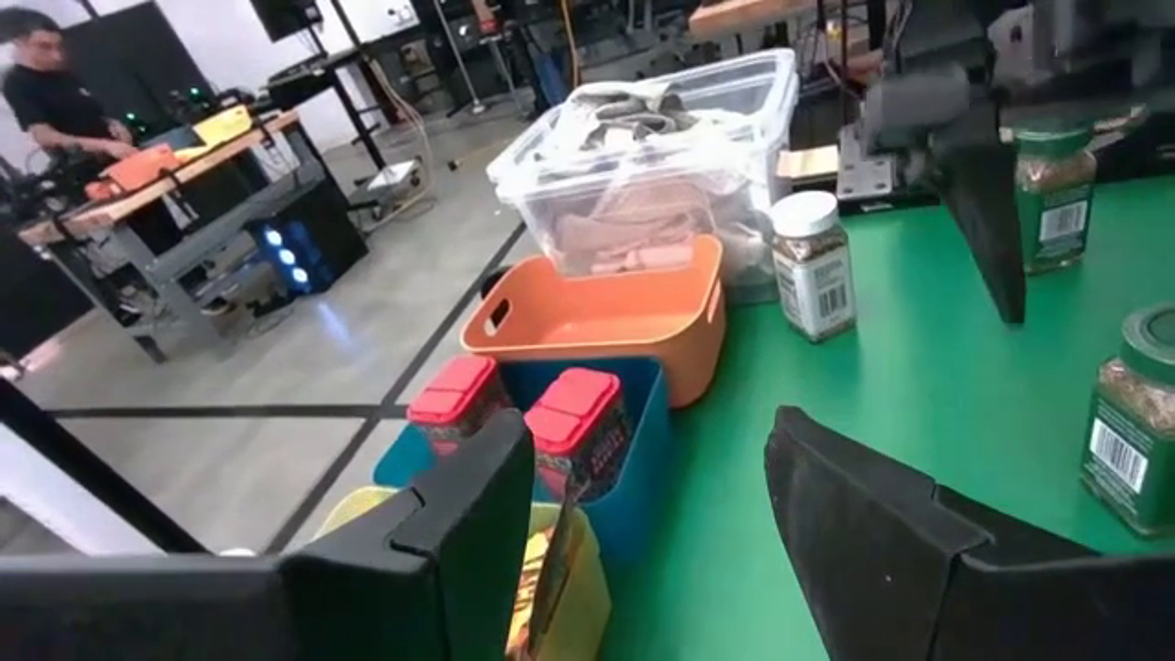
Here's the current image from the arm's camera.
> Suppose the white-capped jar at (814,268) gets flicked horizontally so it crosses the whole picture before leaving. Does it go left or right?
Left.
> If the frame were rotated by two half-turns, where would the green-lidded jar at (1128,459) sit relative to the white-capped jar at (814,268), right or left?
Right.
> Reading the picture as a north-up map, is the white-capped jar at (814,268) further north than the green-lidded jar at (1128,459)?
Yes.
